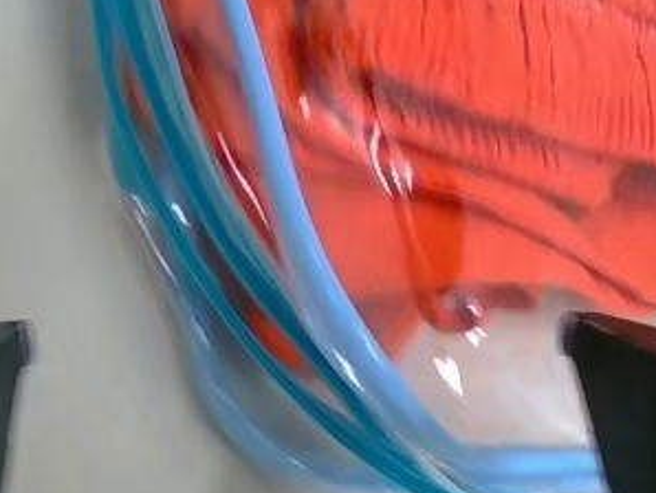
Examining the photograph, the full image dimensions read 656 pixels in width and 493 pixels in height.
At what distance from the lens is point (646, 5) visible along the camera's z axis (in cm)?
16.5

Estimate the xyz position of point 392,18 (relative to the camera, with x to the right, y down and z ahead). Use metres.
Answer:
(0.010, -0.036, 0.138)

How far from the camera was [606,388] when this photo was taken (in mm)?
96

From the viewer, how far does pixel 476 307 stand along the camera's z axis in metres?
0.147

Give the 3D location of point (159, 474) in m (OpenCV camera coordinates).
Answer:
(-0.029, 0.038, 0.144)

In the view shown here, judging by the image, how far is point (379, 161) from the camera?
5.32 inches

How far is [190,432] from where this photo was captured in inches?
5.86

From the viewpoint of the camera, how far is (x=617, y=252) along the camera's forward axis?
162mm

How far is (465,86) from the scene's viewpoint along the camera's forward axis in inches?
5.57

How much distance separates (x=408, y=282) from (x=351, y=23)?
0.136ft

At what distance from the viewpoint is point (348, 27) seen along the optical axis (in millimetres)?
135

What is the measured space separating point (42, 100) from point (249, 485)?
80 mm

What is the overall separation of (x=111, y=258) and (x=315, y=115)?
0.048 metres

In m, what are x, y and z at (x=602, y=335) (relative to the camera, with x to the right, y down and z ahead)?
(0.030, 0.010, 0.097)

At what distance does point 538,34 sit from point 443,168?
0.100ft

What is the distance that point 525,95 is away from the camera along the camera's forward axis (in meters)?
0.147
